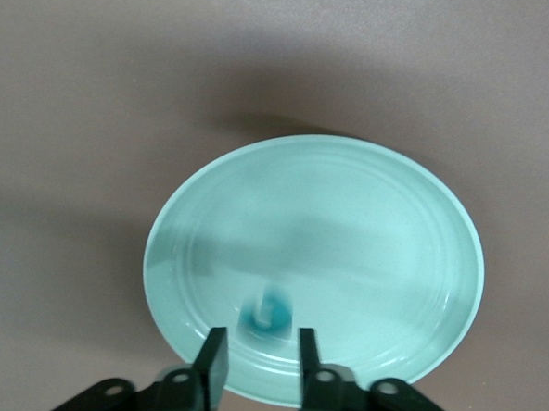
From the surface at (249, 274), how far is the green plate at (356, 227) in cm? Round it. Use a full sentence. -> Measured in 3D, the distance from the surface at (249, 274) to the green plate at (356, 227) is 7 cm.
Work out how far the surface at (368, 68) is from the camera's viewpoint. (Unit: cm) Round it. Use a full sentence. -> The picture puts the surface at (368, 68) at a depth of 18 cm.
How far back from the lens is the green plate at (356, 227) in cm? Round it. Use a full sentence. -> From the lens, the green plate at (356, 227) is about 21 cm away.
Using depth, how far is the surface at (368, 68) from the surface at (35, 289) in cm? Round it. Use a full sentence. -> The segment joining the surface at (368, 68) and the surface at (35, 289) has a length of 26 cm.
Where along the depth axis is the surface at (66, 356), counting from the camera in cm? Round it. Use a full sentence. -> The z-distance from the camera to the surface at (66, 356) is 28 cm.
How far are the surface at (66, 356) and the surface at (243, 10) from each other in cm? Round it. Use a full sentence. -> The surface at (243, 10) lies at a distance from the surface at (66, 356) of about 28 cm.
